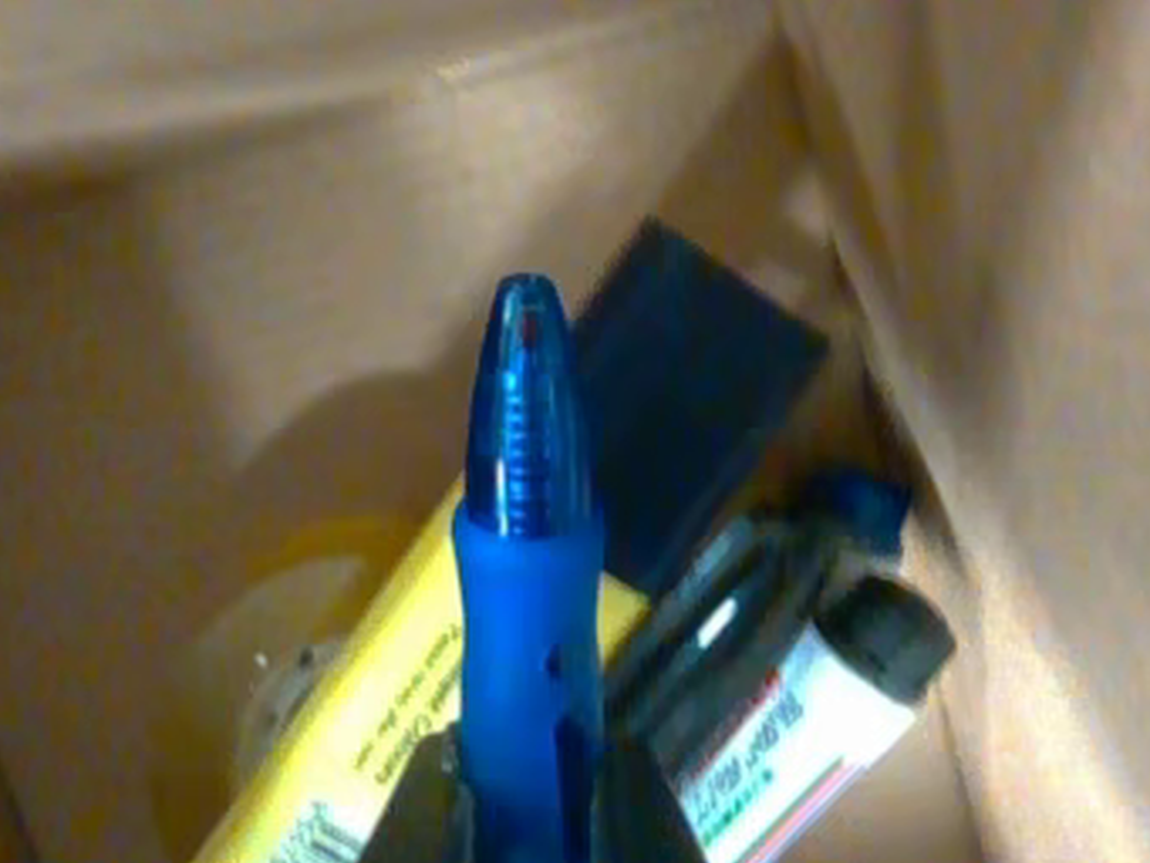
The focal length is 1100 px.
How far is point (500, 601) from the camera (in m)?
0.084
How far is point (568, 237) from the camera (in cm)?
14.0
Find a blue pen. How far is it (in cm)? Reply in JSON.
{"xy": [524, 520], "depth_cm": 8.3}
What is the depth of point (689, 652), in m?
0.123
